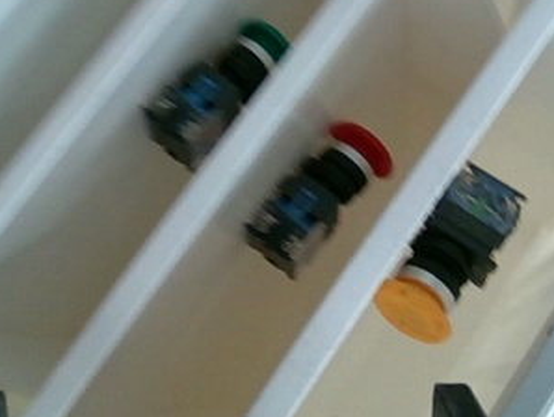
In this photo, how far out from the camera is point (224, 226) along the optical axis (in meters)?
0.30

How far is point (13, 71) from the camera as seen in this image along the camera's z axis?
13.11 inches

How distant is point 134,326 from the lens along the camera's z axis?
0.27 meters

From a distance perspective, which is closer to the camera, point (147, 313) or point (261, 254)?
point (147, 313)

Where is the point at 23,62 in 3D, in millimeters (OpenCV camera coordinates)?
(-120, -69, 334)

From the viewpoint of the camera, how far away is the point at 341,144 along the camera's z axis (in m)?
0.36

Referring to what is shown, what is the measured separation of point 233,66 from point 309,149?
0.184ft

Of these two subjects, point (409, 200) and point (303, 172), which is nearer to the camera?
point (409, 200)

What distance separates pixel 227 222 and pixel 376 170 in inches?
3.80

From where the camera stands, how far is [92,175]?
0.32 meters

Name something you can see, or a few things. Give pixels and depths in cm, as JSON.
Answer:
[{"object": "yellow-capped button", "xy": [437, 274], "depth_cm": 31.5}]

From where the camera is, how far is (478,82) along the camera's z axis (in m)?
0.26

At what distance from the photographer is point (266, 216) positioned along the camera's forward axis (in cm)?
34.7

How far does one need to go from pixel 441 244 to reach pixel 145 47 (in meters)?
0.15

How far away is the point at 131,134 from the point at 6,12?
0.08 meters

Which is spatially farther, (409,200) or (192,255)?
(192,255)

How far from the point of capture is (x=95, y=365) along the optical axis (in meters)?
0.26

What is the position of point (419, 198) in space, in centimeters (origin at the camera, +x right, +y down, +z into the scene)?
(4.9, -0.4, 25.0)
